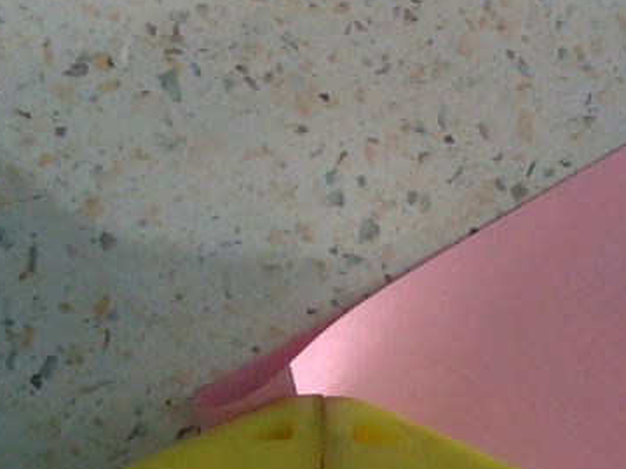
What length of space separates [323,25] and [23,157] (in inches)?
1.83

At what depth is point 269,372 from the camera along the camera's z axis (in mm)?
95

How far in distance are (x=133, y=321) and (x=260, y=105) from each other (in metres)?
0.03

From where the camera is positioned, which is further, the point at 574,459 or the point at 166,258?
the point at 574,459

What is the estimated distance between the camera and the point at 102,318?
3.42 inches

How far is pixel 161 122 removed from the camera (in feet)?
0.30

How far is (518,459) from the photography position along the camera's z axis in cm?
11.3

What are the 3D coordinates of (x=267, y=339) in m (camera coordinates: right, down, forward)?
(-0.006, 0.014, 0.095)

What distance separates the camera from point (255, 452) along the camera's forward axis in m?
0.08

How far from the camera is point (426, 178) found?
106mm

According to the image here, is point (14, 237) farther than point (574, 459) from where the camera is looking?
No

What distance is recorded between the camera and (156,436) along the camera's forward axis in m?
0.09

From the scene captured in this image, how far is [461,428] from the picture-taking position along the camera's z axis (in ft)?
0.35

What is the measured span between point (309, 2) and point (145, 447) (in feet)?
0.22

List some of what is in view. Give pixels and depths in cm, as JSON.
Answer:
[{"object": "sheet", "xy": [591, 365], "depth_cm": 11.9}]

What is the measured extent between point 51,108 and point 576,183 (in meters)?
0.09

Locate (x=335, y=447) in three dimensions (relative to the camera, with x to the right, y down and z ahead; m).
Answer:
(0.002, 0.023, 0.077)
